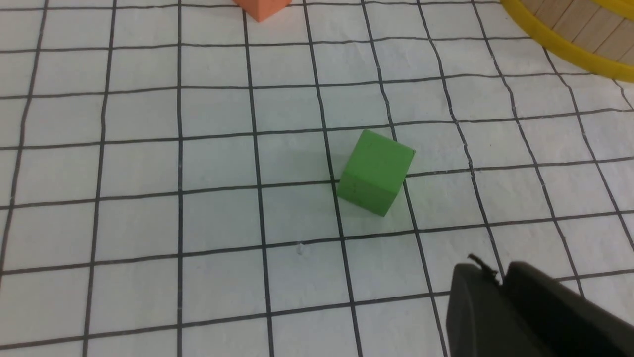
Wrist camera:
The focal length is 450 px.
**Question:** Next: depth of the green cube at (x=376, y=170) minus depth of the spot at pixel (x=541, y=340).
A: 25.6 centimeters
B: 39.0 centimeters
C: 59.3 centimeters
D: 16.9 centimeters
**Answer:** D

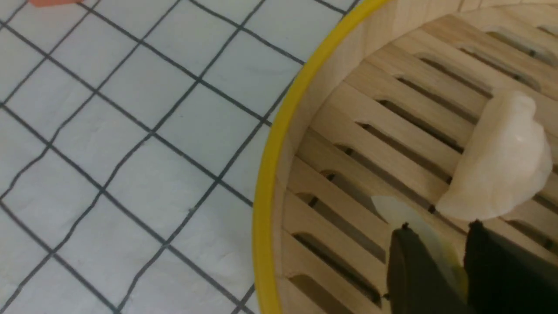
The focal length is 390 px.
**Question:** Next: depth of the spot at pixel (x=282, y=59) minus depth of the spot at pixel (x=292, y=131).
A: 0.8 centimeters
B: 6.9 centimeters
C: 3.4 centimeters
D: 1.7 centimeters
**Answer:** B

